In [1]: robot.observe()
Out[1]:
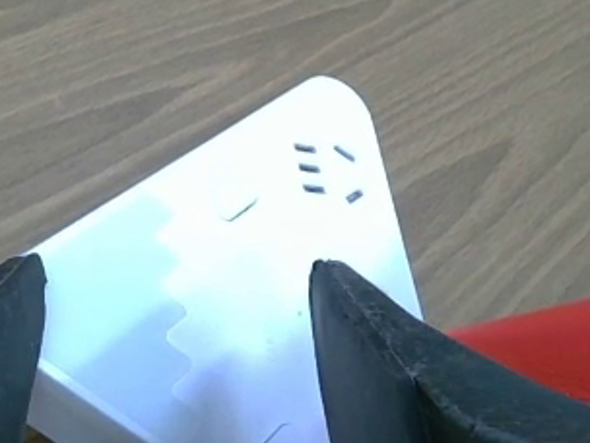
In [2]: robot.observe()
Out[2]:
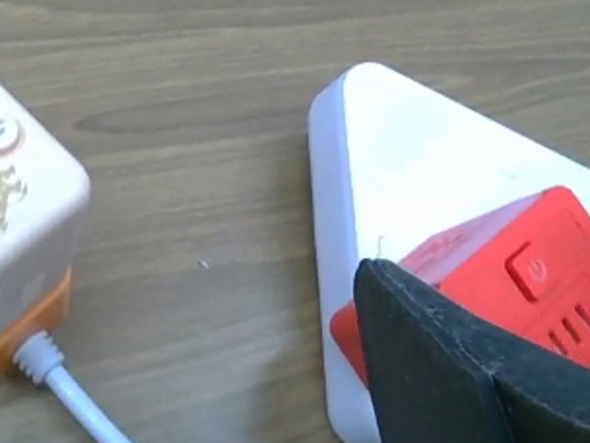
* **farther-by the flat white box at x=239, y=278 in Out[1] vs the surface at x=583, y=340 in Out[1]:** 4.1 cm.
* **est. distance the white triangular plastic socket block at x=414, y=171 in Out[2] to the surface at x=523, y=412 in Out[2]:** 19.8 cm.
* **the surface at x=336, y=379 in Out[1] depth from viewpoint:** 12.5 cm.
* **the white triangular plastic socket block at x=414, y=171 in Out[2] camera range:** 27.4 cm.
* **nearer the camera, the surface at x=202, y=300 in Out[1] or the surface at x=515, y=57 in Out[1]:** The surface at x=202, y=300 in Out[1].
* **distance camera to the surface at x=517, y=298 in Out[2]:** 20.2 cm.
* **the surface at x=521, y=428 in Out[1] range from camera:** 7.2 cm.
